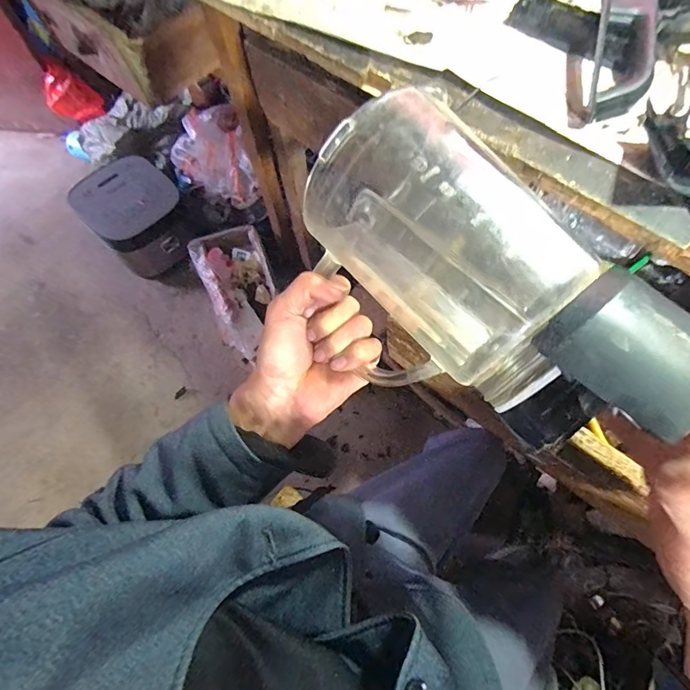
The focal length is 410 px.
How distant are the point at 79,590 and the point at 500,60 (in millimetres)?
573

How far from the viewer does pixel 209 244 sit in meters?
1.146

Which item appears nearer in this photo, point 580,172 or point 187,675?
point 187,675

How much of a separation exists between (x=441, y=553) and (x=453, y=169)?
1.667 ft

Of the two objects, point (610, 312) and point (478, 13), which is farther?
point (478, 13)

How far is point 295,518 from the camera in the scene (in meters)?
0.303

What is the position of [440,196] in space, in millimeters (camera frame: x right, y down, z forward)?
(55, -84, 230)

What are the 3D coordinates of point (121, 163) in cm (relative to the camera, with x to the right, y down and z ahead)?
(-65.0, -53.0, 121.3)

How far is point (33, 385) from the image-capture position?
1.213 m

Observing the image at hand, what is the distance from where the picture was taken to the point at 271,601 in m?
0.314

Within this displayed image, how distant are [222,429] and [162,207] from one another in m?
1.020

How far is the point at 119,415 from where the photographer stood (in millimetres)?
1152

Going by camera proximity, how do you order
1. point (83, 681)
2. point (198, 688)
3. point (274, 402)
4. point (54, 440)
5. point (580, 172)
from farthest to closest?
point (54, 440)
point (580, 172)
point (274, 402)
point (198, 688)
point (83, 681)

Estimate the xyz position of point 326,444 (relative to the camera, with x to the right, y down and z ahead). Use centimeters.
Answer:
(-4.7, 26.3, 110.4)

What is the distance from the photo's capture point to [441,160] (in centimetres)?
23.5

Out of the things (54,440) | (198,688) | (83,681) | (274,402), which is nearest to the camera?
(83,681)

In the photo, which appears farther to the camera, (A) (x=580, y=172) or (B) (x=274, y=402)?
(A) (x=580, y=172)

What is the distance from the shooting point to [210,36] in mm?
709

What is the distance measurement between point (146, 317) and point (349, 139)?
122.9 centimetres

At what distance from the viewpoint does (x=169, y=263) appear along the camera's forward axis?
1.259 metres

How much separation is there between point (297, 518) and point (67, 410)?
3.657ft

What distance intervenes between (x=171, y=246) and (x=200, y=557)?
1.139 m

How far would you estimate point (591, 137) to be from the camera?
1.274 feet
